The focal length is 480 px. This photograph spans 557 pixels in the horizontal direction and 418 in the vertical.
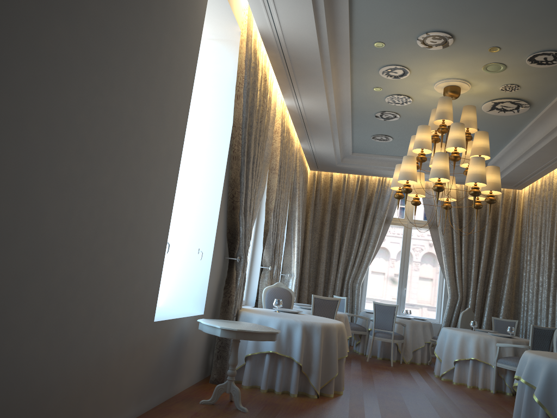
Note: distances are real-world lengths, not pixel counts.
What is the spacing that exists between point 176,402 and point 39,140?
3017 mm

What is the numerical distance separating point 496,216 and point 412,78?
5907 millimetres

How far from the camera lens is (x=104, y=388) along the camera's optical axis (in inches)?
132

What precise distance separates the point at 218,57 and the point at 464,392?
5.85m

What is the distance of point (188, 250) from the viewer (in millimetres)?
5548

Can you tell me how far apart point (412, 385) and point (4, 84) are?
6648mm

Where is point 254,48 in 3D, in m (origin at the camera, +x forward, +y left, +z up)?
(5.97, 0.30, 1.99)

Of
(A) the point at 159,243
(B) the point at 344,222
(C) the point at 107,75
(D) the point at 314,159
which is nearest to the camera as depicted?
(C) the point at 107,75

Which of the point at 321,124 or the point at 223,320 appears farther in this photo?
the point at 321,124

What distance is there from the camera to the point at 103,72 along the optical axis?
2918 mm

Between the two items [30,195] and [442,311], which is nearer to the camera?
[30,195]

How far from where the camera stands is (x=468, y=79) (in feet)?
21.9

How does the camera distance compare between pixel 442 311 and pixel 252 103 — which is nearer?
pixel 252 103

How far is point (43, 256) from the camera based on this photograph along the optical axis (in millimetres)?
2548

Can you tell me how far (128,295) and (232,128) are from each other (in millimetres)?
2758

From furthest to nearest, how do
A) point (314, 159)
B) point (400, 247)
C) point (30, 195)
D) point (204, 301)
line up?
point (400, 247) → point (314, 159) → point (204, 301) → point (30, 195)

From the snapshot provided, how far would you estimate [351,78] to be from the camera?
7136 mm

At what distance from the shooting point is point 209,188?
5637 millimetres

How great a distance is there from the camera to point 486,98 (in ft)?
23.6

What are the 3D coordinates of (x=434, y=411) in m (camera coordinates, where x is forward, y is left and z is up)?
(5.57, -1.80, -2.34)

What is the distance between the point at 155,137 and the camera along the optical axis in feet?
12.2

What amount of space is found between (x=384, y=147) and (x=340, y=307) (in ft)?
11.4

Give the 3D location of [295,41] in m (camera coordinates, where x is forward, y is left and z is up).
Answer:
(5.72, -0.20, 1.99)
